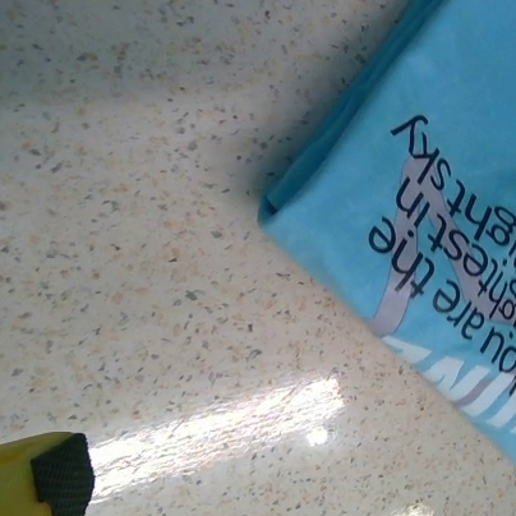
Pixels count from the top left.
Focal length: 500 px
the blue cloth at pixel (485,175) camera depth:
22.2 cm
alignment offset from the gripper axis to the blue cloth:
Right by 7.9 cm, up by 1.3 cm
